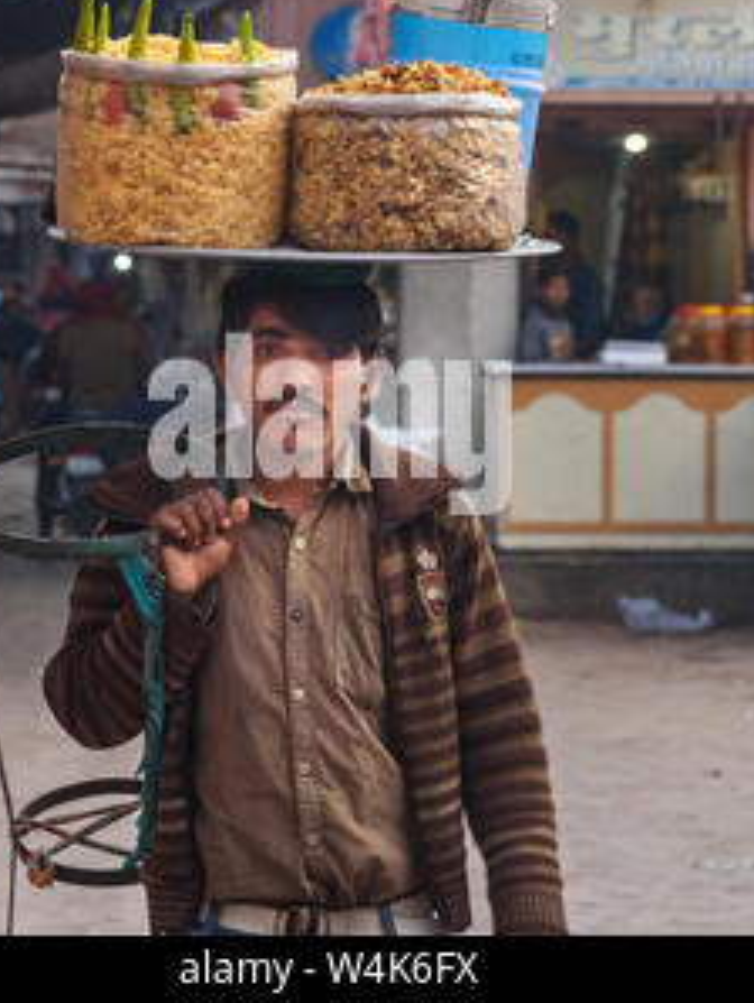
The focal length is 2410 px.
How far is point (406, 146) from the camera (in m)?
2.969
